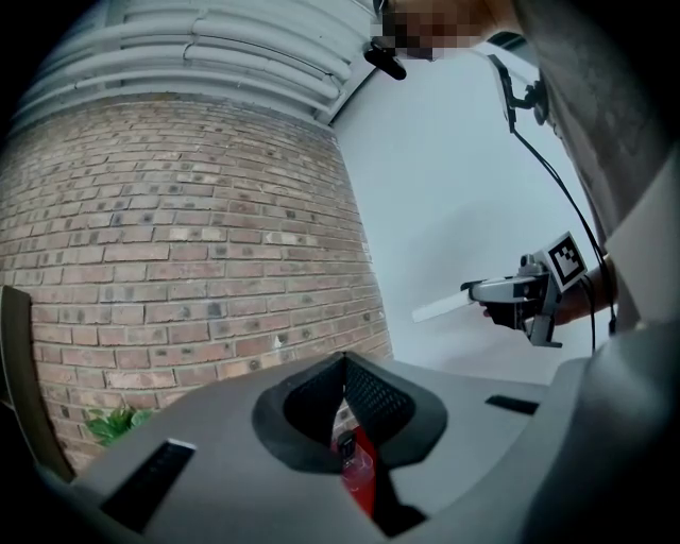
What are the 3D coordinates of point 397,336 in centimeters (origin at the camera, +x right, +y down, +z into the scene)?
(29.3, 31.4, 73.7)

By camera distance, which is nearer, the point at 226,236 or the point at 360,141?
the point at 226,236

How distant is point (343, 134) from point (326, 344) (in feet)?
4.652

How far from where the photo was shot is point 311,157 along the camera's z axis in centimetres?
82.5

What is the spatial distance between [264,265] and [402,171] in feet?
2.580

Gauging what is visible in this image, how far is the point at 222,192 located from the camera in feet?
1.580

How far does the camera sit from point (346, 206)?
0.865m

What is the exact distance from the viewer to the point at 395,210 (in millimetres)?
750

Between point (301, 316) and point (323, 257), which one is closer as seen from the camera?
point (301, 316)

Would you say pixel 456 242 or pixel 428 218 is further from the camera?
pixel 428 218

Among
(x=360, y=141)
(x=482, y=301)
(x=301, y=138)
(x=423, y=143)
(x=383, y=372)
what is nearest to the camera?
(x=383, y=372)

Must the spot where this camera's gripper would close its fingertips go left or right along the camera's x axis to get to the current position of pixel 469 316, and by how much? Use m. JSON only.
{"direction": "right", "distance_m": 0.500}

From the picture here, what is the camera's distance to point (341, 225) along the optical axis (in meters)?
0.793

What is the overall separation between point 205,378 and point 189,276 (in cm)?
29.4

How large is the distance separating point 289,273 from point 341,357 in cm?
49.9

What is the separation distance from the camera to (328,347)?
1.852 ft

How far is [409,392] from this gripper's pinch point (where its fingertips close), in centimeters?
5.8

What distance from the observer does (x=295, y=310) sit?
1.762 feet

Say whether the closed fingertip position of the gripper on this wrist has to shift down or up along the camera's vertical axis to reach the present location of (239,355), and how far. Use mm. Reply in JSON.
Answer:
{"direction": "down", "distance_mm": 187}

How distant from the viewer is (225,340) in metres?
0.384

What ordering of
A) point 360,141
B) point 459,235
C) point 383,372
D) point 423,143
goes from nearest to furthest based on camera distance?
point 383,372, point 459,235, point 423,143, point 360,141

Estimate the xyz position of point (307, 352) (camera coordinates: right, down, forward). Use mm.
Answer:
(-107, 274, 516)

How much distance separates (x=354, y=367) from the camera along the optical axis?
3.61 inches

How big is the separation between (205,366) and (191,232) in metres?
0.405

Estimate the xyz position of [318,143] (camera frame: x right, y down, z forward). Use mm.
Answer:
(-139, -881, 912)

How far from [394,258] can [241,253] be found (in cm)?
65.6

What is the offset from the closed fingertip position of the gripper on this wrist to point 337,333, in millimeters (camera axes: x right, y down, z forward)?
(-13, 182, 494)
